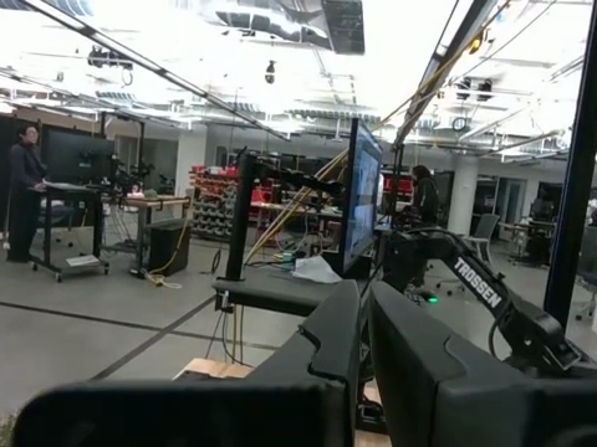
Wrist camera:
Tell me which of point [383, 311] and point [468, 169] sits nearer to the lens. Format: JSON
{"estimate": "point [383, 311]"}
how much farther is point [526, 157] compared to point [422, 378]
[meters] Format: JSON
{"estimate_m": 4.663}
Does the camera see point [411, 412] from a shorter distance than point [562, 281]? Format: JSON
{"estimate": true}
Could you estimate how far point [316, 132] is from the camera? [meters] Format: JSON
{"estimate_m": 5.063}
